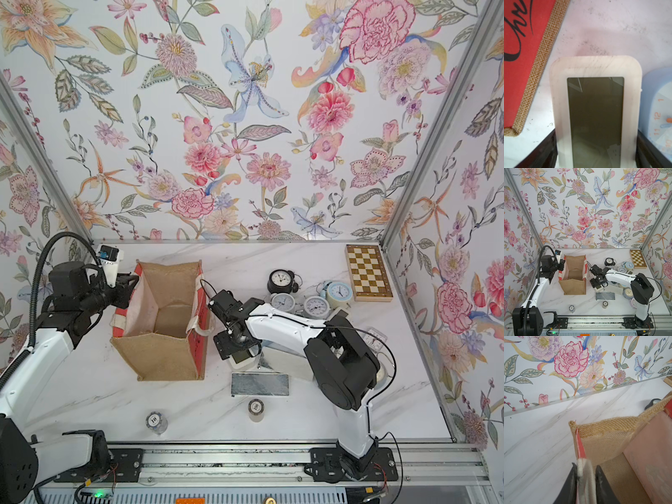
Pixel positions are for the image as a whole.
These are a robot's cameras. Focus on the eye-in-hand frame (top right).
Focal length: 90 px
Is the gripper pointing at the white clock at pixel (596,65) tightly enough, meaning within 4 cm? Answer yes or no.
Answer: No
